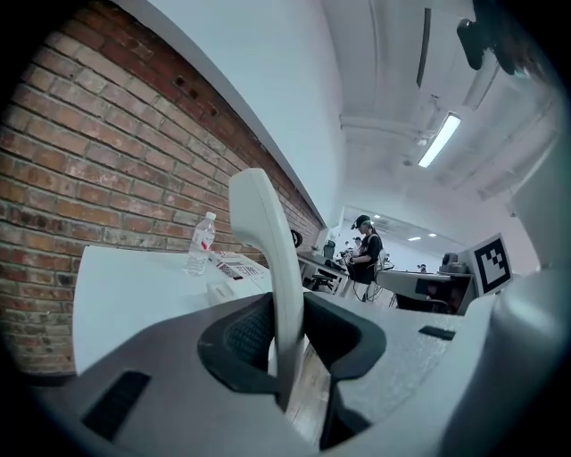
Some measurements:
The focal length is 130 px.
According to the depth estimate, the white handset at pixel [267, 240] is 87 mm from the camera.
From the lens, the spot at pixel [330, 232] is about 3317 mm away.
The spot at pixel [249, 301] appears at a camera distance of 80 mm.
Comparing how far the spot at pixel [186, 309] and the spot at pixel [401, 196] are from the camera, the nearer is the spot at pixel [186, 309].
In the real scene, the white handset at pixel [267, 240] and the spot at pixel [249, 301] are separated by 42 mm, point to point.
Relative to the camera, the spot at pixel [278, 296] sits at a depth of 80 mm.
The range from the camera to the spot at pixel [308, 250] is 2662 mm.
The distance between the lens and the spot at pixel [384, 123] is 1299 mm.
